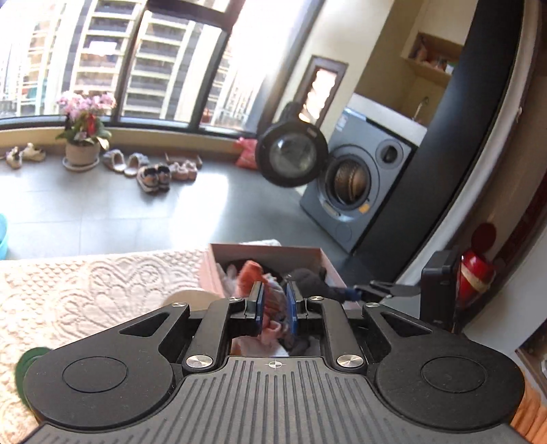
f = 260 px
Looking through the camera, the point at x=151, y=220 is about 120 centimetres away.
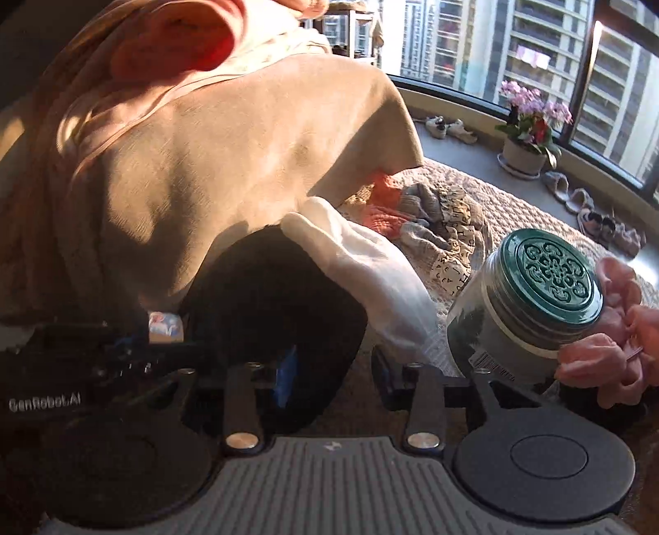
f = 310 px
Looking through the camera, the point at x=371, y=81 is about 25 centimetres away.
